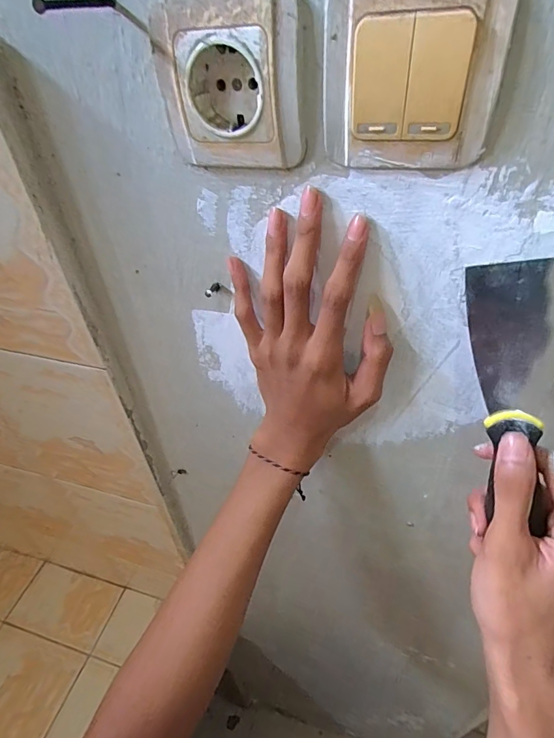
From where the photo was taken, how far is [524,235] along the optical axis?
0.23 meters

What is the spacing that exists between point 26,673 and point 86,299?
81.0cm

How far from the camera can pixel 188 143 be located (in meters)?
0.25

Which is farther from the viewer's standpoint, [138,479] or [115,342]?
[138,479]

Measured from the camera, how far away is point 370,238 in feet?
0.85

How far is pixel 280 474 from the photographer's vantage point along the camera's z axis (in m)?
0.34

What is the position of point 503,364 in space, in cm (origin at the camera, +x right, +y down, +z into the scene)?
(13.7, -0.3, 25.7)

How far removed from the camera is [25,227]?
0.998 ft

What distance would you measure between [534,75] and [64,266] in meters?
0.32

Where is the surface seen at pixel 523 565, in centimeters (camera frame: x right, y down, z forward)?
(13.8, 11.0, 24.1)

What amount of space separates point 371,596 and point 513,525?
15.88 inches

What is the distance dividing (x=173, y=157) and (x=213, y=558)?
295 millimetres

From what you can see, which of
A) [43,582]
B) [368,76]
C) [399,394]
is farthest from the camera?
[43,582]

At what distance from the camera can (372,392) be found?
0.31m

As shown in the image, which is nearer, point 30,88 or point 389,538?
point 30,88

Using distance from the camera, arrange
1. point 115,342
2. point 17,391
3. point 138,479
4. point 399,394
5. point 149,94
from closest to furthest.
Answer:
point 149,94 → point 399,394 → point 115,342 → point 17,391 → point 138,479

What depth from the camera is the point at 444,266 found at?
0.849 feet

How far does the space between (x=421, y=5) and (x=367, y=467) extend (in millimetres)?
341

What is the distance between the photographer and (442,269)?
0.854ft

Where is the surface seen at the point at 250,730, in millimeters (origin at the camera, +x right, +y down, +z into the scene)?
(-80, 1083, 1295)

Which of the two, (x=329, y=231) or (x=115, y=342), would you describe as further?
(x=115, y=342)

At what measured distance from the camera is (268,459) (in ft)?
1.13

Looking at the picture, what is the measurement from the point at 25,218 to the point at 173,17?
17.0 cm
